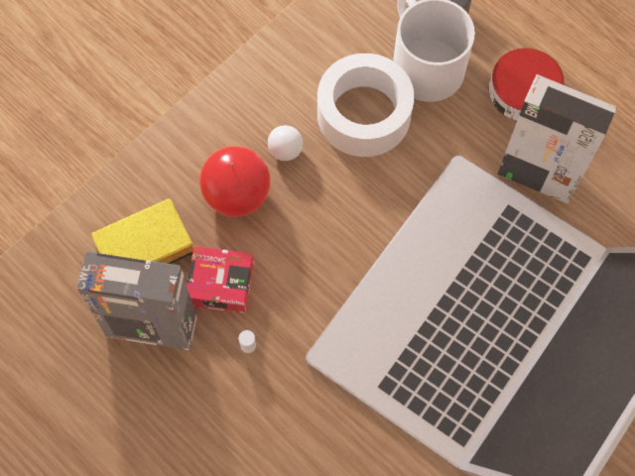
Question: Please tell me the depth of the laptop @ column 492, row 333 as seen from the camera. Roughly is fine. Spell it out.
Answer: four feet

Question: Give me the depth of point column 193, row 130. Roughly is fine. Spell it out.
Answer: four feet

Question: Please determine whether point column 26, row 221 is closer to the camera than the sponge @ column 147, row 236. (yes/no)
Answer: no

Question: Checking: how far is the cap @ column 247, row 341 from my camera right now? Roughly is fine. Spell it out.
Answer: four feet

